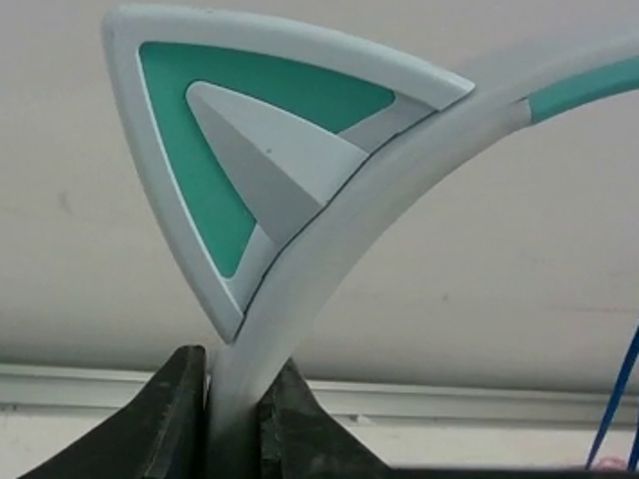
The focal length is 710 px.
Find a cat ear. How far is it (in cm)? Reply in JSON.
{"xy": [251, 114], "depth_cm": 10.3}
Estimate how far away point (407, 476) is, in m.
0.034
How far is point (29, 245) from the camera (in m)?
0.572
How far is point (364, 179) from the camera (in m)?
0.103
